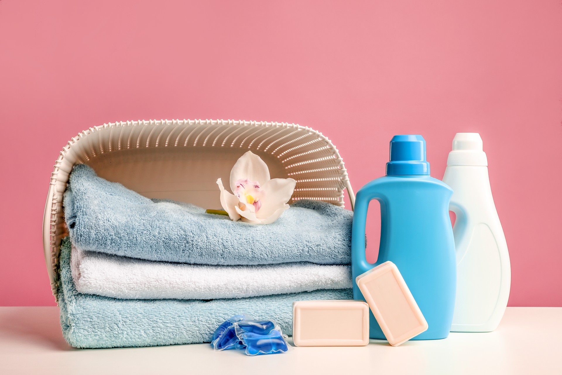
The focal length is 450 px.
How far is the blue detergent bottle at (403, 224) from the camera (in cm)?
58.1
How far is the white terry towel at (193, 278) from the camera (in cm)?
55.5
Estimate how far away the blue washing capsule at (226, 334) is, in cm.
54.4
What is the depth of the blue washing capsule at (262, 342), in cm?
52.6
